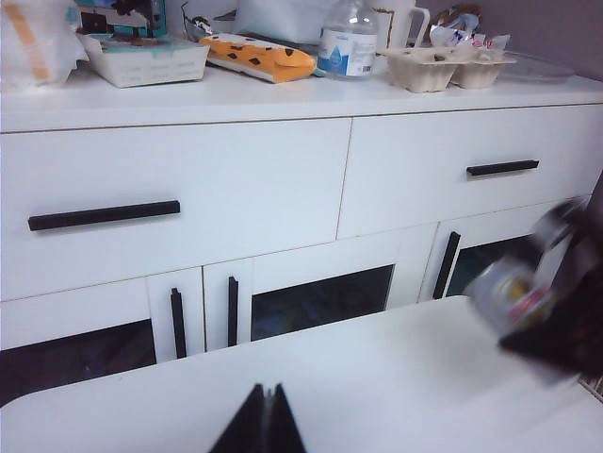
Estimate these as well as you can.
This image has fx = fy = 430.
> need to line the fingers up with the handle near column 137, row 211, which way, left or right?
Left
> Along the gripper's forward direction, how far do the fingertips have left to the handle near column 137, row 211? Round it.
Around 36 centimeters
